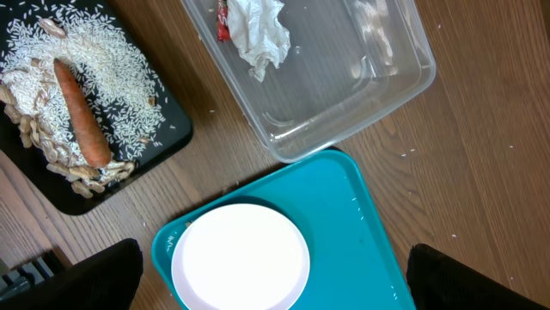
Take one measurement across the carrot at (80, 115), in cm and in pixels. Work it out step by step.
Physical size ~ 13.0 cm
Edge pixels: (56, 59), (103, 166)
Size in pixels = sqrt((103 - 56)**2 + (166 - 59)**2) = 117 px
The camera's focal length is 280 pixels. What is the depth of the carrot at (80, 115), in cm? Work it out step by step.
Distance from the camera = focal length * physical size / size in pixels = 280 * 13.0 / 117 = 31.1 cm
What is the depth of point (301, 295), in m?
0.42
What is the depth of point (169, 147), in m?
0.35
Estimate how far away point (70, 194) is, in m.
0.34
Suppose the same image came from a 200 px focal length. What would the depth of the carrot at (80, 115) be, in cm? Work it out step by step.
Distance from the camera = focal length * physical size / size in pixels = 200 * 13.0 / 117 = 22.2 cm
